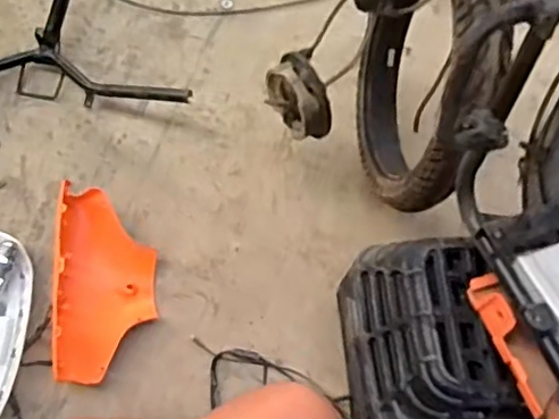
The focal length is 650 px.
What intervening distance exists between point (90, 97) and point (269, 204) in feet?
1.18

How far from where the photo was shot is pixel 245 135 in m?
1.13

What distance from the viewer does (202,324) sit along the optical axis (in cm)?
94.9

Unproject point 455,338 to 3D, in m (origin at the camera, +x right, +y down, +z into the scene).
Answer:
(0.189, 0.146, 0.757)

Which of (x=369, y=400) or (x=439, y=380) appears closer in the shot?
(x=439, y=380)

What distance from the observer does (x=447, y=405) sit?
2.443 ft

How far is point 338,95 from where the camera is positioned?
114.9 centimetres

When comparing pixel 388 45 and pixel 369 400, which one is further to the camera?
pixel 388 45

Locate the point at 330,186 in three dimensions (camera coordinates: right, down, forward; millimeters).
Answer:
(76, -35, 1098)

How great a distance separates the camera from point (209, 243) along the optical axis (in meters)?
1.02

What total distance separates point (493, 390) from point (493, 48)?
1.200 feet

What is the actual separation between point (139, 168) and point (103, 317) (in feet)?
0.92

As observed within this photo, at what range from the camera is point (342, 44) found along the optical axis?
1.33 m

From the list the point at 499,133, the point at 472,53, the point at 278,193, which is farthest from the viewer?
the point at 278,193

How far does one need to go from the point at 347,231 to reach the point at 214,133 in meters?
0.28

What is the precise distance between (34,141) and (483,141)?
0.72m

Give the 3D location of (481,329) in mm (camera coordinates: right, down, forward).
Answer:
(219, 137, 770)

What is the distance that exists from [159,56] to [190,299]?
0.48m

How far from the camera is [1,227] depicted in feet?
3.21

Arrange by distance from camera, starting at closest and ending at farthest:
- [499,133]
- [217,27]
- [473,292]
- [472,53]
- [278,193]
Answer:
1. [472,53]
2. [499,133]
3. [473,292]
4. [278,193]
5. [217,27]

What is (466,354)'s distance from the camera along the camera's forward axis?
2.466ft

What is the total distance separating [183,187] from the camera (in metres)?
1.06

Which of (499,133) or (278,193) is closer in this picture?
(499,133)
